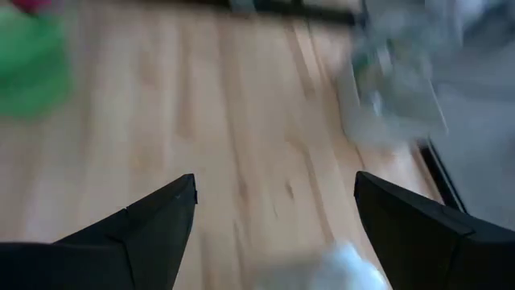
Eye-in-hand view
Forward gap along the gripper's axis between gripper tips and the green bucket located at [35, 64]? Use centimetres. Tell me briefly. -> Roughly 17.7 cm.
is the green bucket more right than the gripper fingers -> no
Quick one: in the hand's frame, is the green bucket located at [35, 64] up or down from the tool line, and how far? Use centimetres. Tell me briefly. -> Go 3.8 cm up.
